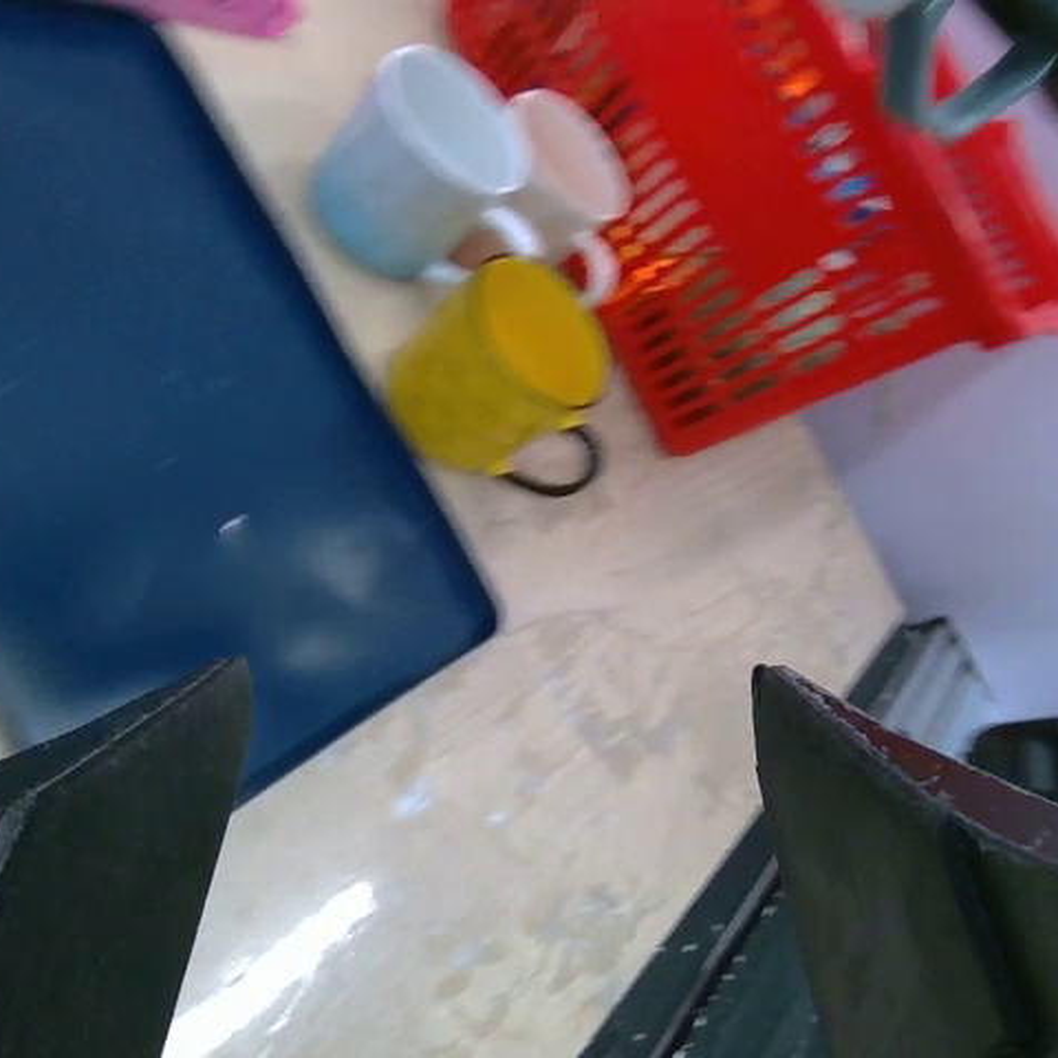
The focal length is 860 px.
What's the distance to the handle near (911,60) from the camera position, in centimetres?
~20.0 centimetres.
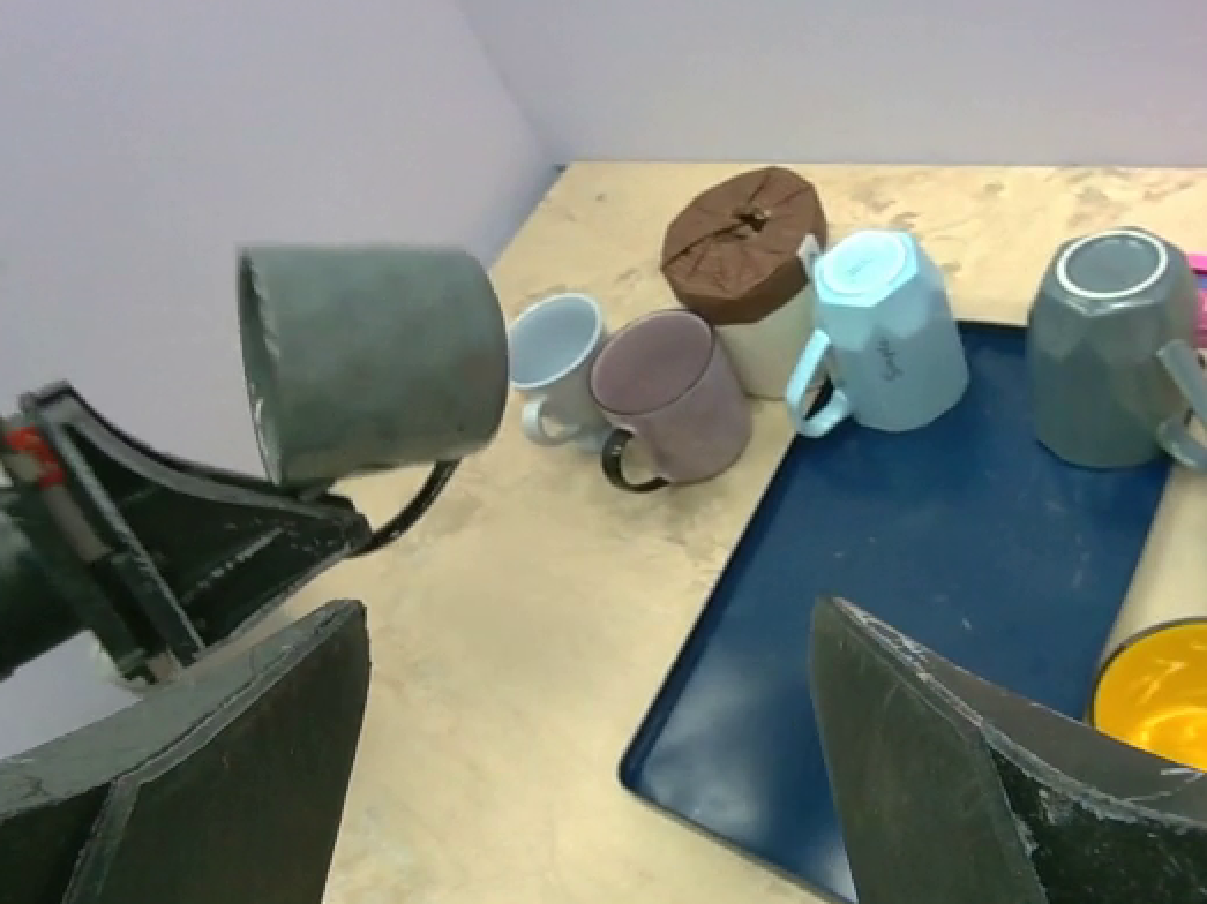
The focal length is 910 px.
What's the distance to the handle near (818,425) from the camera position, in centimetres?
~58.3 centimetres.
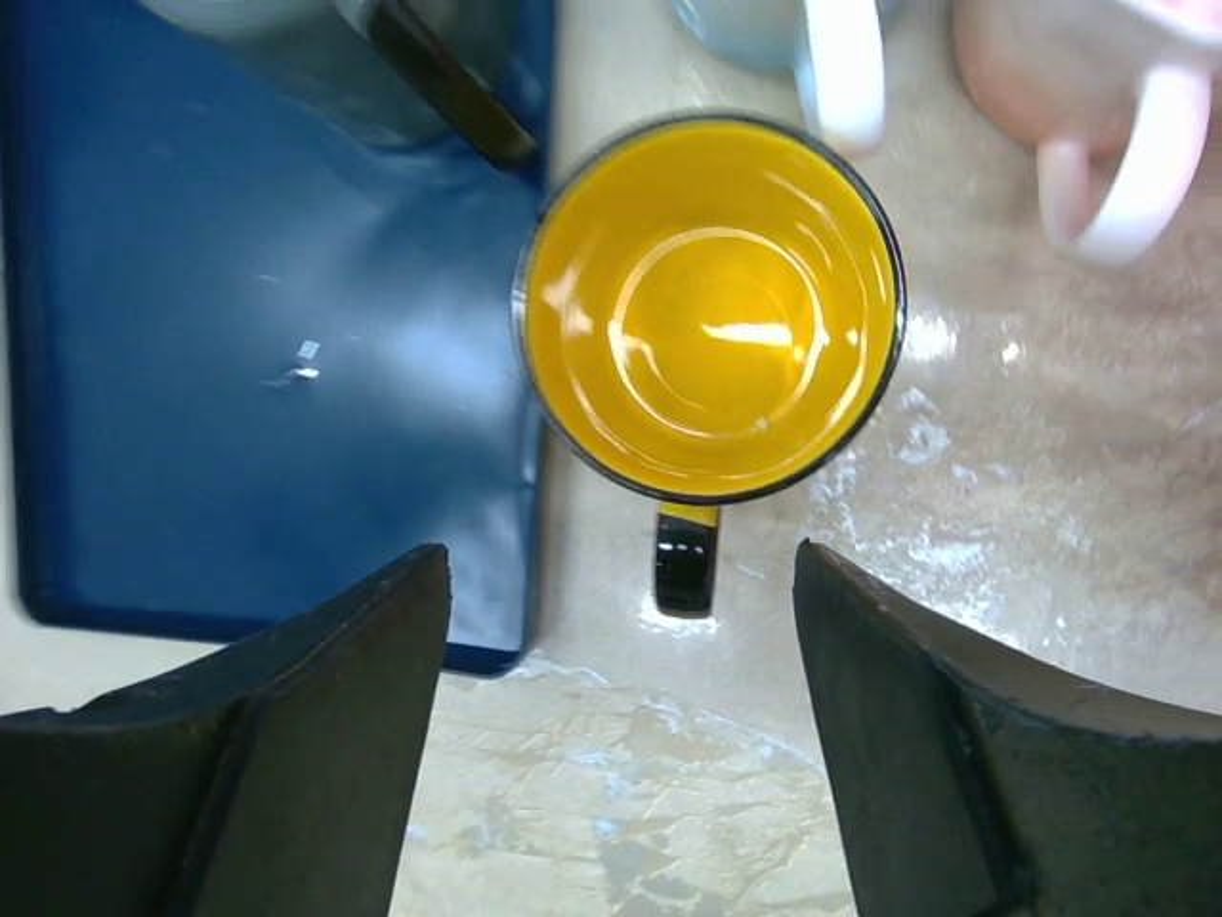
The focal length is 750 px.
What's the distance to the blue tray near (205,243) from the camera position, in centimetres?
~27.9 centimetres.
